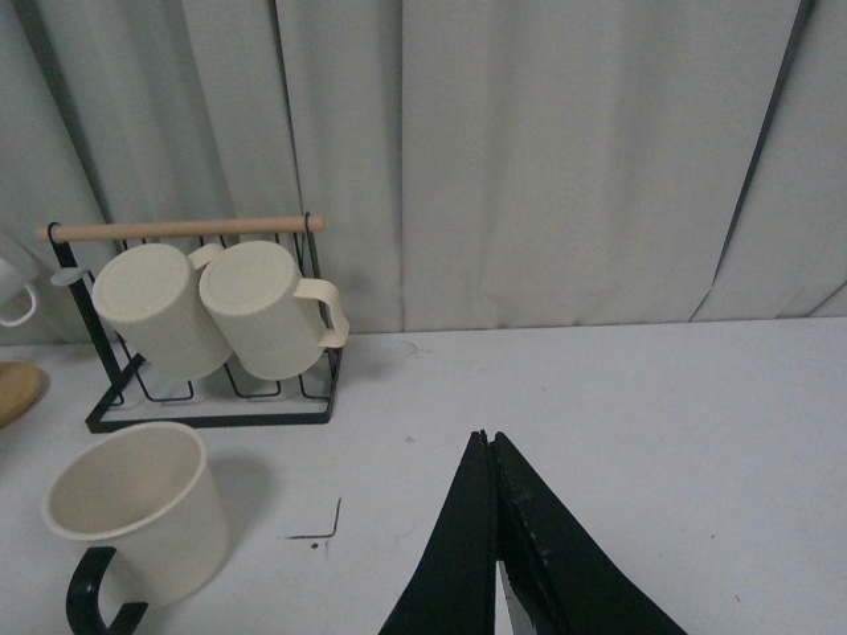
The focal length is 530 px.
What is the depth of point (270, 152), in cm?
46.7
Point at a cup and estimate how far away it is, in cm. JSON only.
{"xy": [131, 508], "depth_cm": 37.5}
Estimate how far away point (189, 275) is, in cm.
40.1
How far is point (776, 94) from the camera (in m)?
0.458
